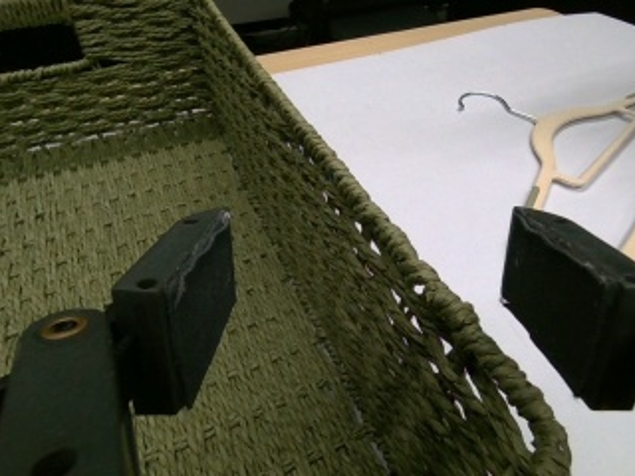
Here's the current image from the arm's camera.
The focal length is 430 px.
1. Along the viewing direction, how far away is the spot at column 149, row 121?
That's 38.4 cm.
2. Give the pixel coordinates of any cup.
I'd need a view that shows the cup, and this one doesn't.
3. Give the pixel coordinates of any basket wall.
column 340, row 189
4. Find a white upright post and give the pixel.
No white upright post in view, so I can't say.
